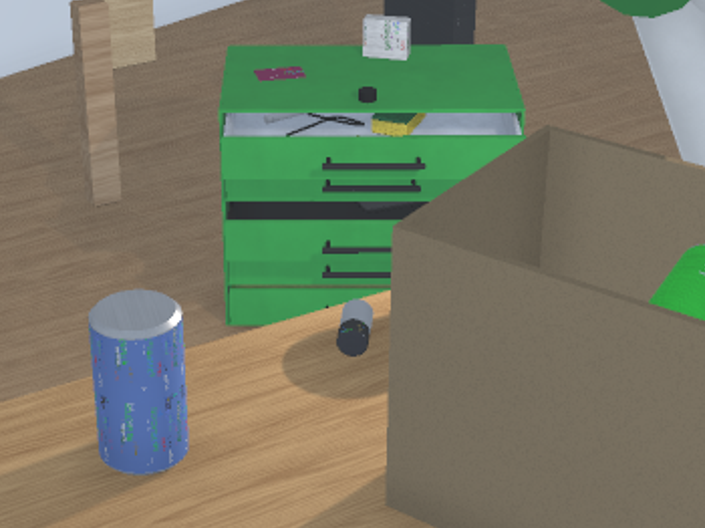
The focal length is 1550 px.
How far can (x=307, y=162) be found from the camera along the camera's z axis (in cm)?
255.8

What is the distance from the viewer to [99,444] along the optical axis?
44.21 inches

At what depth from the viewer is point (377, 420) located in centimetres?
118.4

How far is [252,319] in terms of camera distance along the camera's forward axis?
280.2 cm

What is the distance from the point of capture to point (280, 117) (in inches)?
109.32

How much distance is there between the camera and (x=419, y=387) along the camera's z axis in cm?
102.7

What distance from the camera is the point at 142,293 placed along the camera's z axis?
3.626 feet

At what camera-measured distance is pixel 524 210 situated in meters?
1.13
